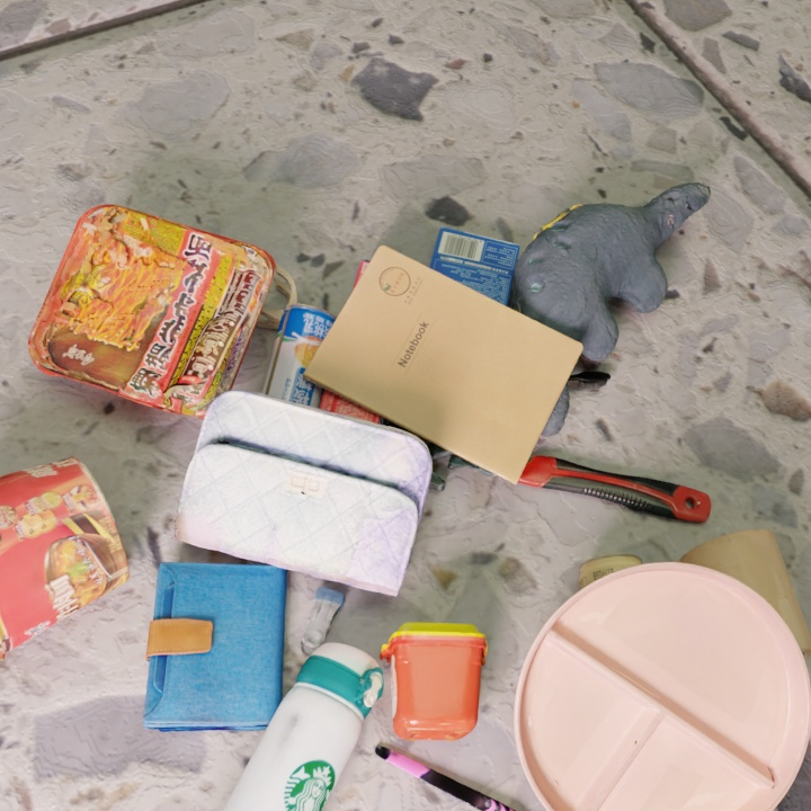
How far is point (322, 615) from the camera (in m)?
0.83
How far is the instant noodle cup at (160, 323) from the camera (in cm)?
91.9
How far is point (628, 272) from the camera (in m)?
0.97
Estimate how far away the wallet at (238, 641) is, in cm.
81.7
